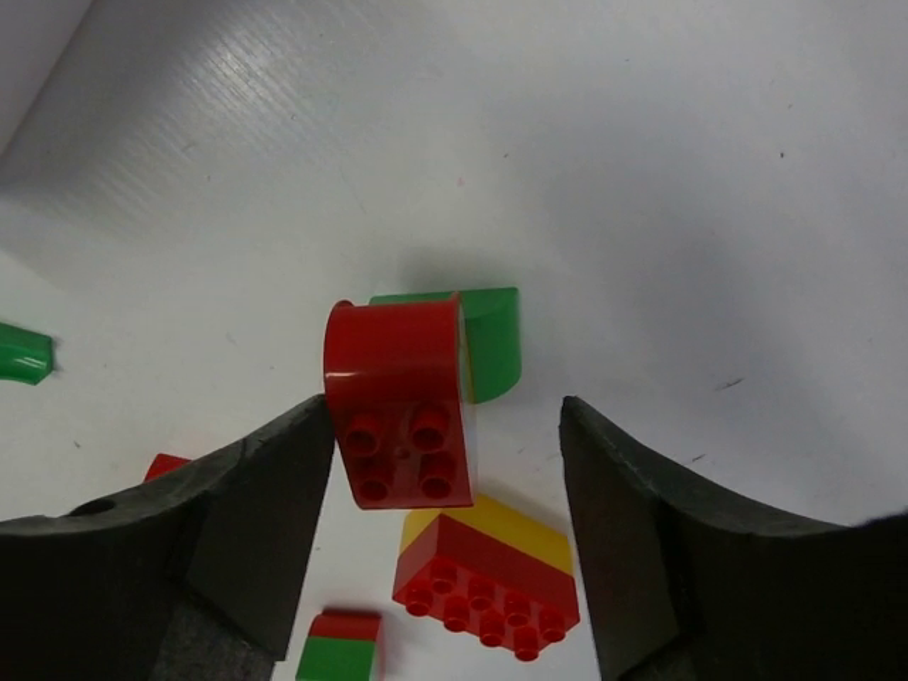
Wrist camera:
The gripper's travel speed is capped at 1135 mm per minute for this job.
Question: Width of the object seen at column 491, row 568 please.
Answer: 4.8 cm

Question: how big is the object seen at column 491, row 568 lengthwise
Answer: 7.3 cm

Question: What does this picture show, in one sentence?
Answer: A dark two-fingered gripper is open above red, green and yellow toy building bricks on a pale surface.

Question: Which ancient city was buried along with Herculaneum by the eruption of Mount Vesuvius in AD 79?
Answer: Pompeii was buried along with Herculaneum by the eruption.

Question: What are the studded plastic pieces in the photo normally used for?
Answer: Building toy structures

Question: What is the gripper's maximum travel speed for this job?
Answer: The gripper's maximum travel speed is 1135 mm per minute.

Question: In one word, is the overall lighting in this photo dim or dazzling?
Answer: Dim

